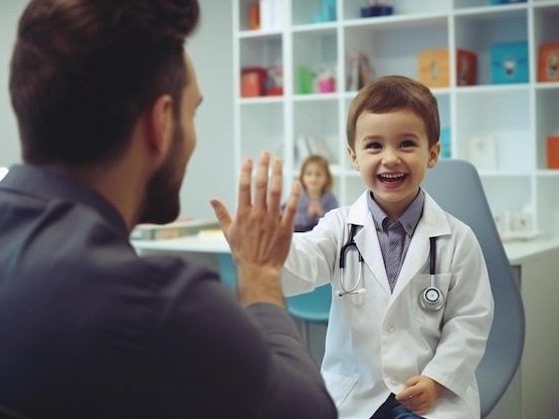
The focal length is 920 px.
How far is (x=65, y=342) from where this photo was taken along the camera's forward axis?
33.5 inches

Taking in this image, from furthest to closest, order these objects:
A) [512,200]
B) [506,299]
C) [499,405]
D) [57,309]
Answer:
[512,200] > [499,405] > [506,299] > [57,309]

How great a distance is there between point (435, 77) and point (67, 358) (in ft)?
13.8

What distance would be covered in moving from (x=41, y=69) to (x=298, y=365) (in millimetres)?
426

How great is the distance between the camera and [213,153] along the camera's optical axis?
19.7 ft

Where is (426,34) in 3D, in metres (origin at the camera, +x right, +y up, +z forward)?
(0.81, 0.97, 5.06)

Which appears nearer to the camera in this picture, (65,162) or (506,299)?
(65,162)

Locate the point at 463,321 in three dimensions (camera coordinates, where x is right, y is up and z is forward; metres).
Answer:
(0.34, -0.21, 1.72)

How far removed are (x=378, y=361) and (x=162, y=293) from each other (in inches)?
36.3

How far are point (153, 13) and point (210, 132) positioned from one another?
16.6 ft

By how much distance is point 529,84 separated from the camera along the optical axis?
4388 mm

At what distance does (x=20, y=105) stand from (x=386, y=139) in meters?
0.91

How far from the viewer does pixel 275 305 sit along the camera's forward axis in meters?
1.10

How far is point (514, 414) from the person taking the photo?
270 centimetres

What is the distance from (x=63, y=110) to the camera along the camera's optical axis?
0.94 meters

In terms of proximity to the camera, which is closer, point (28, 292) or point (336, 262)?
point (28, 292)

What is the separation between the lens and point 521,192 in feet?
15.3

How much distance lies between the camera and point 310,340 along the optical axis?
3701 millimetres

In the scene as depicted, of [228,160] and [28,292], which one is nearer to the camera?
[28,292]

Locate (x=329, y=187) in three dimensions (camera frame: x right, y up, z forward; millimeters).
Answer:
(266, 118, 4902)

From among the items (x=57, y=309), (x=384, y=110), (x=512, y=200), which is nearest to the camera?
(x=57, y=309)

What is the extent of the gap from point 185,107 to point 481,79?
13.2 ft

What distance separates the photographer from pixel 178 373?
881 millimetres
